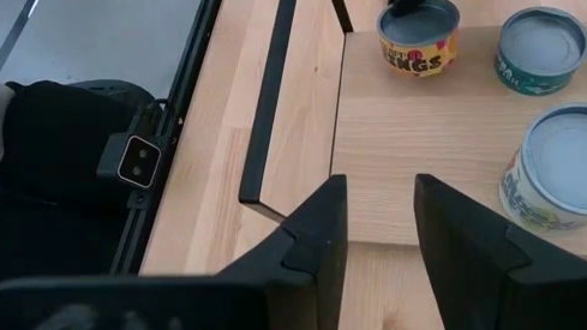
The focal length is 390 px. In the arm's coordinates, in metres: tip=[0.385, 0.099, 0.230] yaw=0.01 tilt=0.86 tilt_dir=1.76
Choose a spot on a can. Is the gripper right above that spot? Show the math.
Can: at (580, 171)
Going straight down, the gripper lands at: (423, 286)
Offset right in the picture ≈ 0.094 m
Offset up in the picture ≈ 0.044 m
Picture right, in the arm's axes = (cos(yaw), sin(yaw)) = (cos(0.01), sin(0.01)) = (1.000, 0.010)
Picture up, in the arm's axes = (-sin(yaw), cos(yaw)) = (-0.010, 1.000)
Move = offset right · picture right + offset up · picture up = 0.094 · (1.000, 0.010) + 0.044 · (-0.010, 1.000) = (0.094, 0.045) m
New position = tip + move = (0.385, 0.099) + (0.094, 0.045) = (0.479, 0.144) m
Distance to move = √(0.094² + 0.045²) = 0.104 m
Lined up (within 0.02 m)? 0.104 ≥ 0.02, so no
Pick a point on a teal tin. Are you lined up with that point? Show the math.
Teal tin: at (543, 52)
Going straight down, the gripper lands at: (423, 286)
Offset right in the picture ≈ 0.111 m
Offset up in the picture ≈ 0.162 m
Picture right, in the arm's axes = (cos(yaw), sin(yaw)) = (cos(0.01), sin(0.01)) = (1.000, 0.010)
Picture up, in the arm's axes = (-sin(yaw), cos(yaw)) = (-0.010, 1.000)
Move = offset right · picture right + offset up · picture up = 0.111 · (1.000, 0.010) + 0.162 · (-0.010, 1.000) = (0.109, 0.163) m
New position = tip + move = (0.385, 0.099) + (0.109, 0.163) = (0.494, 0.262) m
Distance to move = √(0.109² + 0.163²) = 0.196 m
Lined up (within 0.02 m)? 0.196 ≥ 0.02, so no
